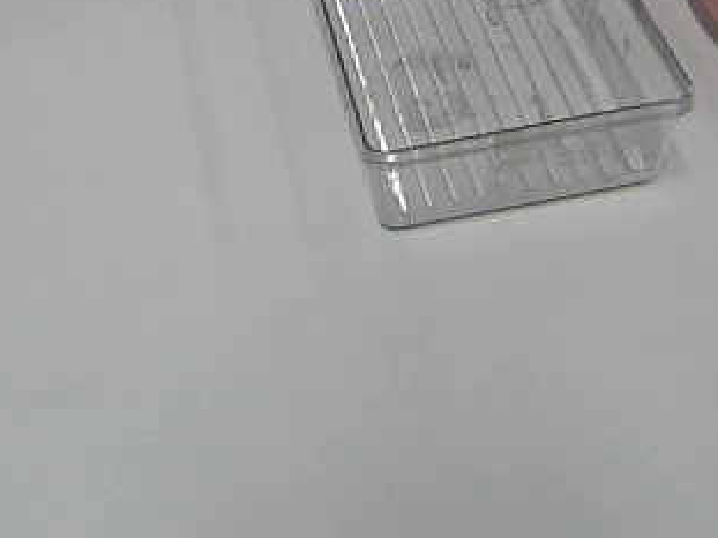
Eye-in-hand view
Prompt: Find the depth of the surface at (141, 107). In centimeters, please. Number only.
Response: 52.6

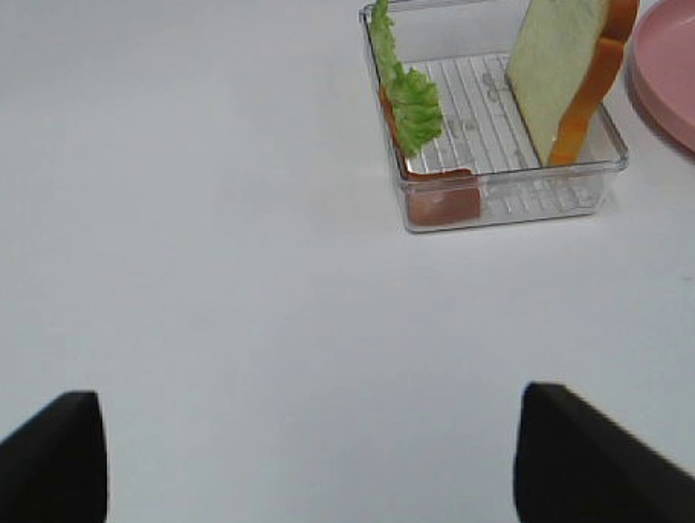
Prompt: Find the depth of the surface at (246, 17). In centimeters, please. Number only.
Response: 62.7

